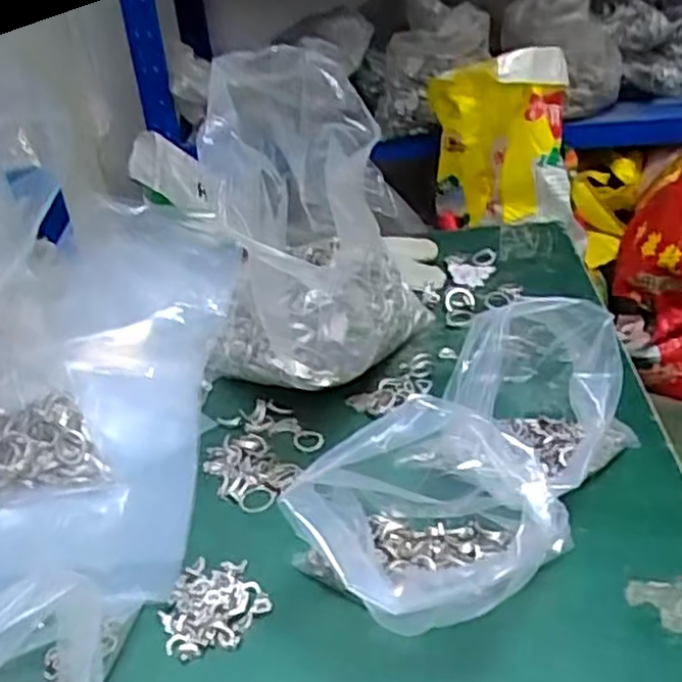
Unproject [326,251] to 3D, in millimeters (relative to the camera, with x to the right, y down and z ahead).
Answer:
(-11, -65, 546)

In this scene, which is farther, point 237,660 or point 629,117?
point 629,117

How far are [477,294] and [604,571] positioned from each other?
0.31 m

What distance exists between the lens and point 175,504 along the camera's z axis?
44.9 cm

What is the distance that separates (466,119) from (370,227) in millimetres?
1188

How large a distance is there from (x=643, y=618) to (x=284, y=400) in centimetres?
26.7

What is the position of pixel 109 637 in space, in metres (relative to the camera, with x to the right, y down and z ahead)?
(-0.115, 0.147, 0.372)

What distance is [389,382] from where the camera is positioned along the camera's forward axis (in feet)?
1.77

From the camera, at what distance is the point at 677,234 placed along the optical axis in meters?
1.59

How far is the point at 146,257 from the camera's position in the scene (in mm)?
643

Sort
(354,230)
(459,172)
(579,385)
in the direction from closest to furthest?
1. (579,385)
2. (354,230)
3. (459,172)

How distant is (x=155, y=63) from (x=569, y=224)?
3.362ft

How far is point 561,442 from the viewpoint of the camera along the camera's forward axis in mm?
445

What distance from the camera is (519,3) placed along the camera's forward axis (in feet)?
6.05

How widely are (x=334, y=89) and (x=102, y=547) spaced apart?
0.29 metres

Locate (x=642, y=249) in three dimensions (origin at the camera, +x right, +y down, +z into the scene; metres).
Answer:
(0.652, -0.197, 1.622)

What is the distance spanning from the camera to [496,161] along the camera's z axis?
62.96 inches

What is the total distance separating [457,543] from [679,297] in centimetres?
143.3

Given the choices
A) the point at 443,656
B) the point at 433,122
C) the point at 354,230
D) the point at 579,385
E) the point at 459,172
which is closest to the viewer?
the point at 443,656

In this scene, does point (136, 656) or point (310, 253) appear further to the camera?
point (310, 253)

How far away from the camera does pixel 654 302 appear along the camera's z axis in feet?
5.44

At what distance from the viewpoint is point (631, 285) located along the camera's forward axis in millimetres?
1662

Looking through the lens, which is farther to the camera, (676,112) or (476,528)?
(676,112)
